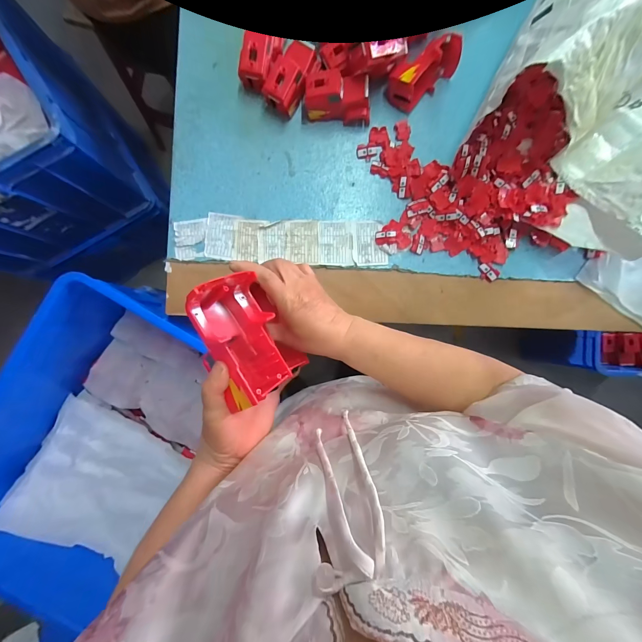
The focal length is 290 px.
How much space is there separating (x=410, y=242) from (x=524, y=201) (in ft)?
0.68

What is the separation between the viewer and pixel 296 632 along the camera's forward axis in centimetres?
13.2

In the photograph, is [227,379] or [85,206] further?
[85,206]

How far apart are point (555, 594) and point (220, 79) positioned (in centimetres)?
78.0

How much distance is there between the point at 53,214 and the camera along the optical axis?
74.7cm

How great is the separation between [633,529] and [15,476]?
3.306 ft

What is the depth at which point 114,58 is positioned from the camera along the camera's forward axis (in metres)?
0.86

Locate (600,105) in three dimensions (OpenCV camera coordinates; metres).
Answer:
(0.410, -0.316, 0.419)

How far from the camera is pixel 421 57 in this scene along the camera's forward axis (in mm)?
510

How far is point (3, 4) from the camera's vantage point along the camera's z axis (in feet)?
2.13

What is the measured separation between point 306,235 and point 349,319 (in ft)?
0.92

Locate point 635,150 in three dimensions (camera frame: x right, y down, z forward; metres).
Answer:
(0.504, -0.273, 0.459)

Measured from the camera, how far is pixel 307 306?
31.3 cm

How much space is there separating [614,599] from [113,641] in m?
0.23

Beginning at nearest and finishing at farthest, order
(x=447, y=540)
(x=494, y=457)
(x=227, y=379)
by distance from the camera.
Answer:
1. (x=447, y=540)
2. (x=494, y=457)
3. (x=227, y=379)

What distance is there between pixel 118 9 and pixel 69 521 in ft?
3.77

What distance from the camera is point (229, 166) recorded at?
1.815 ft

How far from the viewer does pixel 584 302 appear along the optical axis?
559 mm

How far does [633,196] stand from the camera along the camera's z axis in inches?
17.41

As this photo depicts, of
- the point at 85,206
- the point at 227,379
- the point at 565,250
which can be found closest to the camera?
the point at 227,379

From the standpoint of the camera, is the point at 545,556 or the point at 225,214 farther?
the point at 225,214

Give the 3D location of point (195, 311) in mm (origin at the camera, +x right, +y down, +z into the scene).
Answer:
(-111, -8, 253)

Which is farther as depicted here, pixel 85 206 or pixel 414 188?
pixel 85 206
